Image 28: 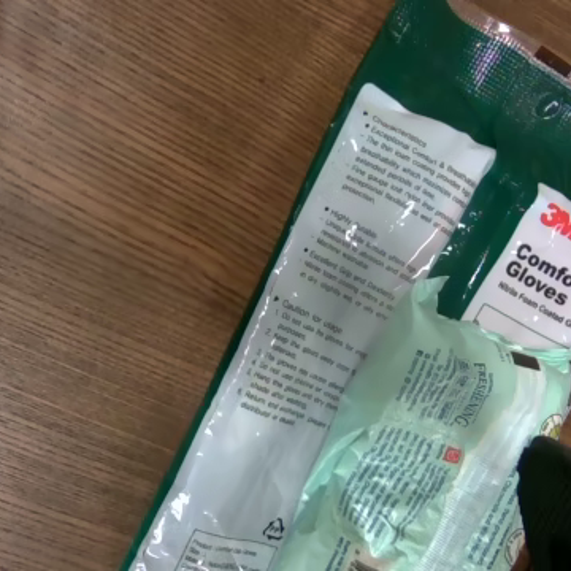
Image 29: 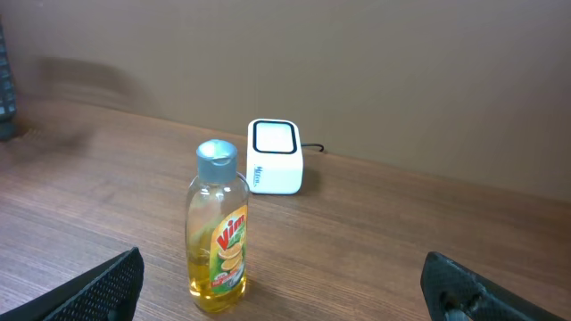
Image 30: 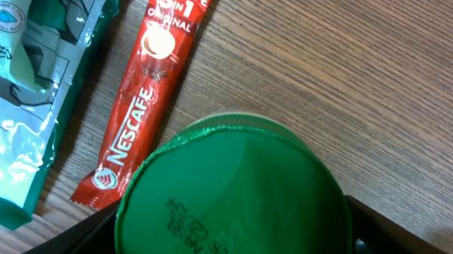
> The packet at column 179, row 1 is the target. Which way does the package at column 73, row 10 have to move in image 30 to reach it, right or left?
Right
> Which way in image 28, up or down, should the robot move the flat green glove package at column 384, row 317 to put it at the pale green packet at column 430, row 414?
Down
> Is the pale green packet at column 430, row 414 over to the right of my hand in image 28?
Yes
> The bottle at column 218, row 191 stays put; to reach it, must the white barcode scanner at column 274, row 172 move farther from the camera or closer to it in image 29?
Closer
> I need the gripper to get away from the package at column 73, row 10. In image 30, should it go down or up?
Down
